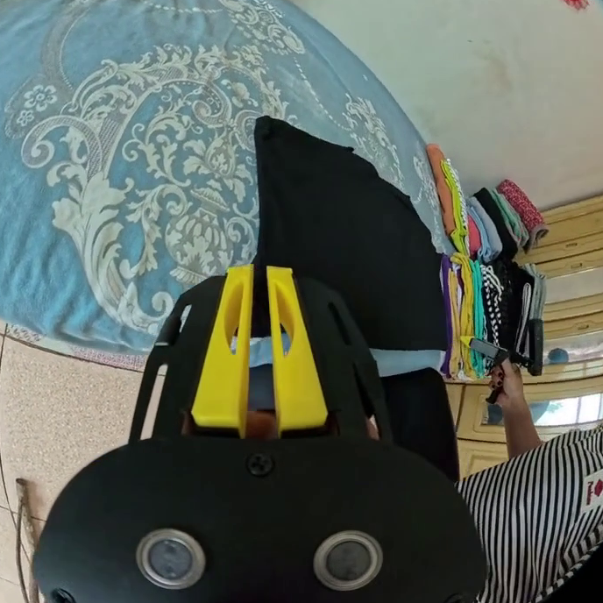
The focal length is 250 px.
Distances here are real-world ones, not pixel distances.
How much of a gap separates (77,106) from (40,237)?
0.505 ft

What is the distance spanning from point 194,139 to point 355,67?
2.511ft

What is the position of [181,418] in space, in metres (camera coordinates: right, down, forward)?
(-0.032, 0.033, 0.059)

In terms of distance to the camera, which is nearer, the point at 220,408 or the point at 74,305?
the point at 220,408

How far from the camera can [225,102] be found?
259mm

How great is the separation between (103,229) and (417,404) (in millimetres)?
697

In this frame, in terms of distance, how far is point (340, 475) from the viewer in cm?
5.0

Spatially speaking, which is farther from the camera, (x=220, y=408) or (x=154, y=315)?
(x=154, y=315)

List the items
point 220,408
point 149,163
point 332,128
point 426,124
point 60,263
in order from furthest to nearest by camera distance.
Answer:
point 426,124 → point 332,128 → point 149,163 → point 60,263 → point 220,408

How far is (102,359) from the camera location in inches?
21.14

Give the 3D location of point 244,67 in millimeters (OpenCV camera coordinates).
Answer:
(-78, -392, 288)

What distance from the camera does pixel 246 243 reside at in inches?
10.52

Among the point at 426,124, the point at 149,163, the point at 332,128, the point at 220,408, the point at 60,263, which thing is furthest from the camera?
the point at 426,124

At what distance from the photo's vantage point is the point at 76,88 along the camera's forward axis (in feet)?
0.398

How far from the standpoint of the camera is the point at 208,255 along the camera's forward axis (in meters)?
0.230

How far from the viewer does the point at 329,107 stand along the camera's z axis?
0.441m

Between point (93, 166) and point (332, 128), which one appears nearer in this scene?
point (93, 166)

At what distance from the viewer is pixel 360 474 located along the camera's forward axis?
51mm

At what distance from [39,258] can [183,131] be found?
0.677 feet

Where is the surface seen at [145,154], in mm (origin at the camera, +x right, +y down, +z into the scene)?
(-155, -148, 186)

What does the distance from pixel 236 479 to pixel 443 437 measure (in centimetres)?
65.8

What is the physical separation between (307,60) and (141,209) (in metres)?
0.565

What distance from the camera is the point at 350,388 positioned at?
7.4 centimetres
